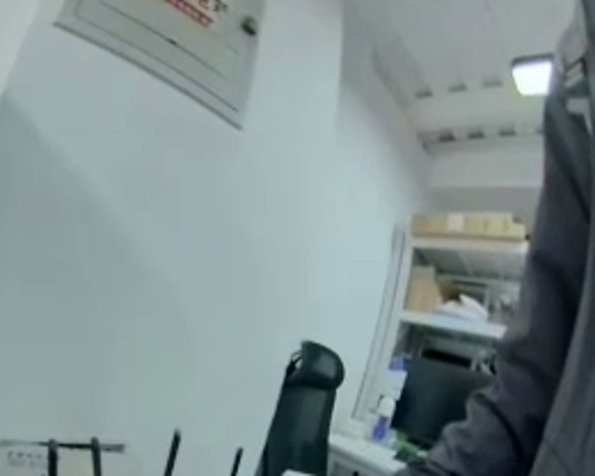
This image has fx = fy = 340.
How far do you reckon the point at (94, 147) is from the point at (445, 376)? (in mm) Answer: Around 1587 mm
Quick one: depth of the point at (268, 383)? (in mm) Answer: Around 910 mm
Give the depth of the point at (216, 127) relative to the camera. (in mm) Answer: Around 812 mm
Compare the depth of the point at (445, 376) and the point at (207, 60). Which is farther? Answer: The point at (445, 376)
